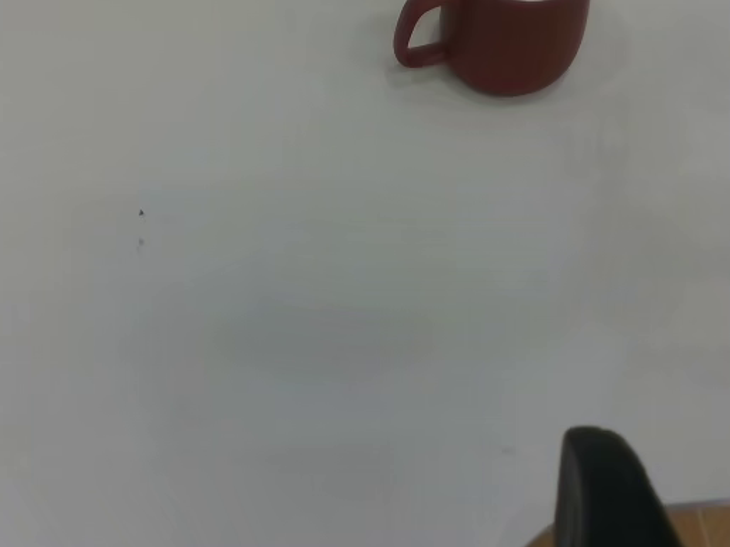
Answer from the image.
I want to know how far the point at column 427, row 167 is from the point at column 209, row 220. Report lengths in inches.
Approx. 5.7 inches
Say which is nearer to the lens: the point at column 427, row 167 or the point at column 556, row 421.
The point at column 556, row 421
Range to the point at column 444, row 420? Report lengths in inches.
Approx. 19.4 inches
Camera-wise, the point at column 209, row 220 or the point at column 526, row 536, which is closer?
The point at column 526, row 536
At what distance from the camera does the point at column 111, row 315 appear? Report lengths in inches.
Approx. 20.8 inches
How far is the point at column 374, row 125 from where the picture was taken? Report lengths in inches.
Approx. 23.1 inches
